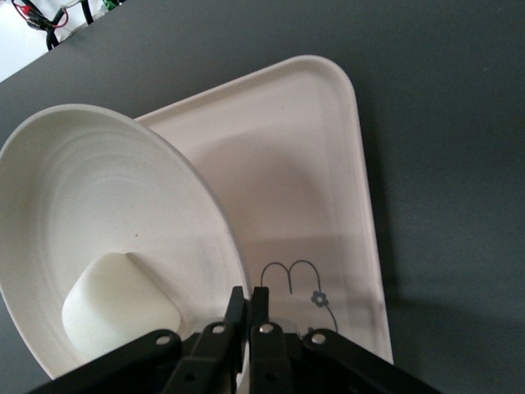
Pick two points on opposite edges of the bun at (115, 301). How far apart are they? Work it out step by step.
True size ≈ 6.4 cm
Edges: (61, 320), (158, 287)
Size in pixels = √((158 − 61)² + (320 − 287)²) = 102 px
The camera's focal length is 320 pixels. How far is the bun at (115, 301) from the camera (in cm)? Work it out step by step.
Depth = focal length × true size ÷ size in pixels = 320 × 6.4 ÷ 102 = 20.1 cm
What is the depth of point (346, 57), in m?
0.190
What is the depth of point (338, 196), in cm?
18.7
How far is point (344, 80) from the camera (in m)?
0.182
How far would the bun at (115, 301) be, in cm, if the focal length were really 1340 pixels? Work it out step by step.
Depth = focal length × true size ÷ size in pixels = 1340 × 6.4 ÷ 102 = 84.1 cm
